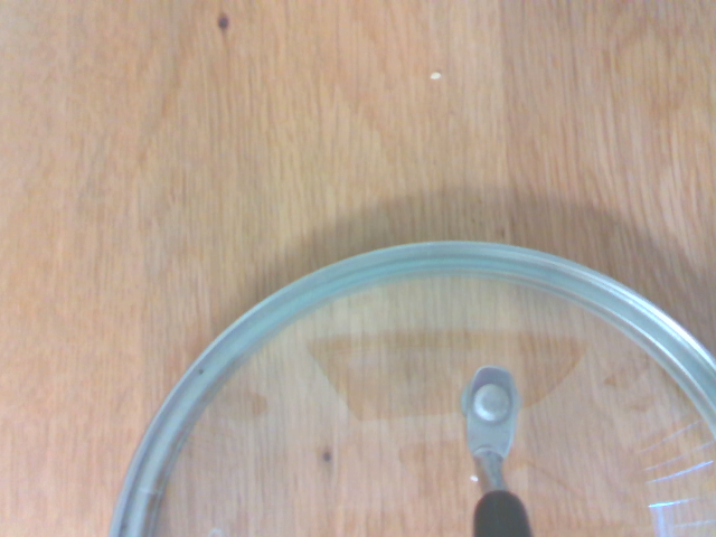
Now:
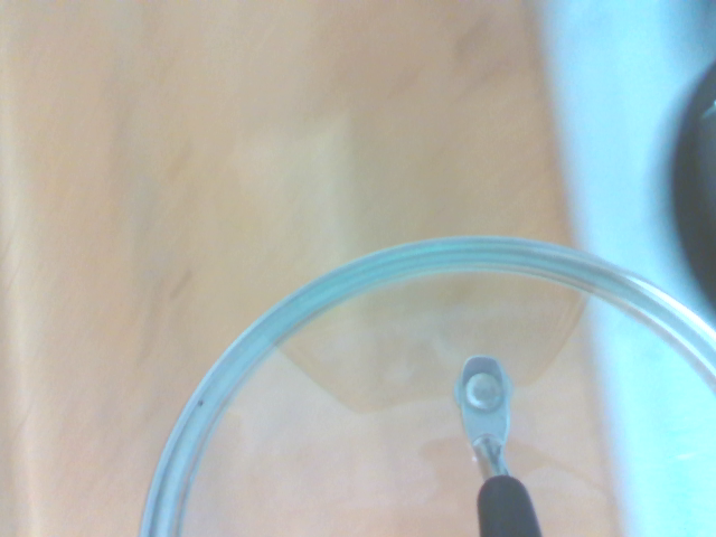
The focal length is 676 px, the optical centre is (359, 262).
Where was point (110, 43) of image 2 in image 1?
out of view
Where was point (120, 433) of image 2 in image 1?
[113, 227]
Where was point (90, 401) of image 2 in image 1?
[72, 170]
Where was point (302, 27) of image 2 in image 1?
out of view
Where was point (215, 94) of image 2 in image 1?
out of view
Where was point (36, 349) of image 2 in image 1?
out of view
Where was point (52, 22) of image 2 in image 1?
out of view
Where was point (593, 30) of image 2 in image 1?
out of view
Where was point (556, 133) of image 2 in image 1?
out of view
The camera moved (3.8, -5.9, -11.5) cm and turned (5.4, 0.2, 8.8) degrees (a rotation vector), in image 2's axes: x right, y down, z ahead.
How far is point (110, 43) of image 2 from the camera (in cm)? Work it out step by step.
In image 1: out of view, so can't triangulate
Depth ≈ 33.6 cm
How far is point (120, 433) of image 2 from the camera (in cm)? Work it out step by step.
In image 1: (113, 227)
Lens distortion: small
With the camera's turn undone = (113, 227) rotated by (-5.4, -0.2, -8.8) degrees = (112, 329)
Parallax in y = 329 - 433 = -104 px
Pixels from centre = 329 - 262 = 67 px
Depth = (focal length * move down - pixels from centre * move ahead) / parallax = (676 * (-5.9) - 67 * (-11.5)) / (-104) = (-3988.4 - (-770.5)) / (-104) = -3217.9 / (-104) = 30.9 cm
